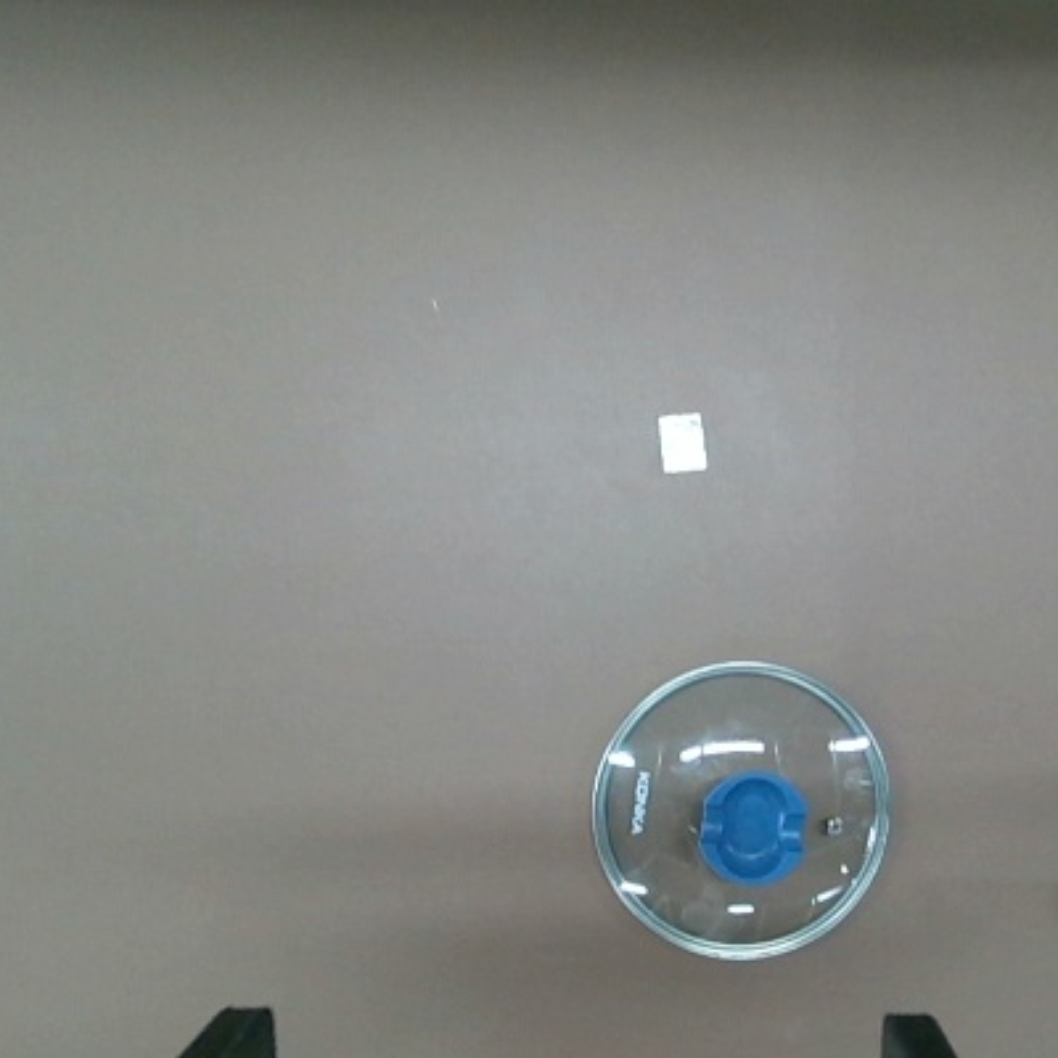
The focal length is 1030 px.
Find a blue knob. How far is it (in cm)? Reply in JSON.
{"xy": [755, 813], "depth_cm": 55.2}
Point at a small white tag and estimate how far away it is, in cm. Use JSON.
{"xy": [678, 429], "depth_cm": 58.3}
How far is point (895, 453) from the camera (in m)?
0.59
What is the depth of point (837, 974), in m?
0.60
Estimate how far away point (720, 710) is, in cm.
59.1
